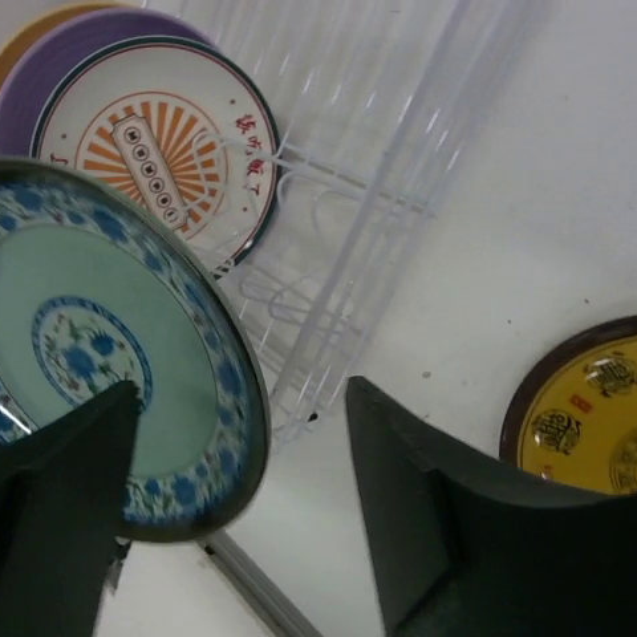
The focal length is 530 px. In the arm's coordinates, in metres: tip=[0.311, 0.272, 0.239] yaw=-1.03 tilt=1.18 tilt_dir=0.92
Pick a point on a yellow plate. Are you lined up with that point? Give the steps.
Yellow plate: at (595, 414)
Where the gripper would land if lowered straight down: (263, 390)
Offset right in the image: about 0.052 m
Offset up in the image: about -0.011 m
Image right, in the arm's axes = (cos(yaw), sin(yaw)) = (cos(-1.03), sin(-1.03)) = (0.515, -0.857)
Image up, in the arm's axes = (-sin(yaw), cos(yaw)) = (0.857, 0.515)
Move = offset right * image right + offset up * image up = 0.052 * (0.515, -0.857) + (-0.011) * (0.857, 0.515) = (0.017, -0.050) m
Target = tip + move = (0.311, 0.272) + (0.017, -0.050) = (0.328, 0.222) m
Distance to move = sqrt(0.017^2 + (-0.050)^2) = 0.053 m
Lined up (within 0.02 m)? 0.053 >= 0.02, so no
